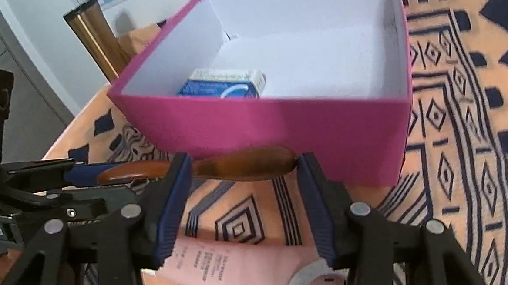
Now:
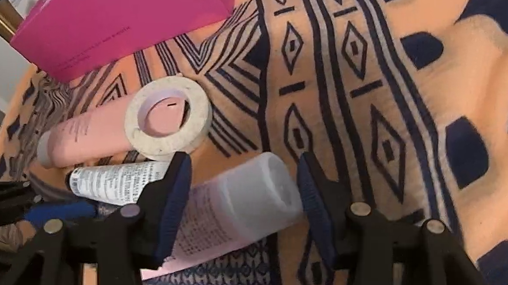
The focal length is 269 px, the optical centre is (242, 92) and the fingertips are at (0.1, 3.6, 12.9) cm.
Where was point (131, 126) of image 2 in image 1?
out of view
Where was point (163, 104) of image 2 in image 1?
[321, 278]
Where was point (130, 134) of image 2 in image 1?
out of view
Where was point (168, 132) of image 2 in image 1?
out of view
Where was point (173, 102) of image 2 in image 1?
[331, 277]
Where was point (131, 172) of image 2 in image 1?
out of view
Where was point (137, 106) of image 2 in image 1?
[301, 284]
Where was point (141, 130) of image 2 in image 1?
out of view
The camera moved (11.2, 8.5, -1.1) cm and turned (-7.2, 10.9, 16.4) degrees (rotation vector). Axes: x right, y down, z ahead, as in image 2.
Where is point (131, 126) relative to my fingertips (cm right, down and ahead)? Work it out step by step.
Same point in image 1: out of view, so can't triangulate
Depth by eye ≈ 16.3 cm
Right of the camera ≈ -7.2 cm
Down from the camera ≈ 2.2 cm
Offset = (right, down, depth) - fingertips = (-7.2, 2.2, 16.3) - (0.1, 3.6, 12.9) = (-7.3, -1.4, 3.4) cm
Between the fingers? no
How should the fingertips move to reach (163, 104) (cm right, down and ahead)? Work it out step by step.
Same point in image 1: (321, 278)
Lens distortion: too large to triangulate
Depth by eye ≈ 18.4 cm
Right of the camera ≈ -5.6 cm
Down from the camera ≈ 0.8 cm
Offset = (right, down, depth) - fingertips = (-5.6, 0.8, 18.4) - (0.1, 3.6, 12.9) = (-5.7, -2.8, 5.5) cm
Between the fingers? no
